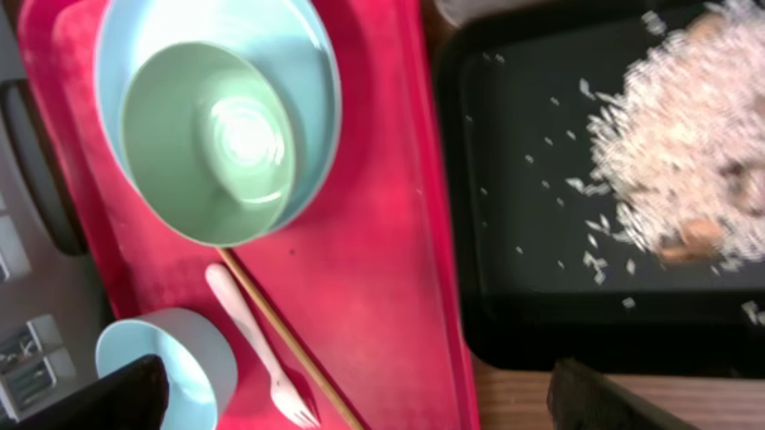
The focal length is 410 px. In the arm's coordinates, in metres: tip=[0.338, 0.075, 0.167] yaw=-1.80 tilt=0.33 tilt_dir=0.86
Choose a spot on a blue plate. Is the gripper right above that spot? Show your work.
Blue plate: at (269, 30)
Spot straight below the gripper: (438, 210)
Error right in the picture ≈ -0.109 m
Error up in the picture ≈ 0.106 m
Picture right, in the arm's axes = (cos(yaw), sin(yaw)) = (cos(-1.80), sin(-1.80)) = (-0.227, -0.974)
Picture up, in the arm's axes = (-sin(yaw), cos(yaw)) = (0.974, -0.227)
Move = error right * picture right + error up * picture up = -0.109 * (-0.227, -0.974) + 0.106 * (0.974, -0.227) = (0.128, 0.082) m
New position = tip + move = (0.338, 0.075) + (0.128, 0.082) = (0.466, 0.157) m
Length of the move = sqrt(0.128^2 + 0.082^2) = 0.152 m
Lined up (within 0.02 m)? 0.152 >= 0.02, so no
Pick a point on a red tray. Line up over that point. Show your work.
Red tray: at (354, 269)
Spot straight below the gripper: (438, 210)
Error right in the picture ≈ -0.057 m
Error up in the picture ≈ -0.048 m
Picture right, in the arm's axes = (cos(yaw), sin(yaw)) = (cos(-1.80), sin(-1.80)) = (-0.227, -0.974)
Picture up, in the arm's axes = (-sin(yaw), cos(yaw)) = (0.974, -0.227)
Move = error right * picture right + error up * picture up = -0.057 * (-0.227, -0.974) + (-0.048) * (0.974, -0.227) = (-0.034, 0.066) m
New position = tip + move = (0.338, 0.075) + (-0.034, 0.066) = (0.304, 0.141) m
Length of the move = sqrt((-0.034)^2 + 0.066^2) = 0.074 m
Lined up already (within 0.02 m)? 0.074 >= 0.02, so no
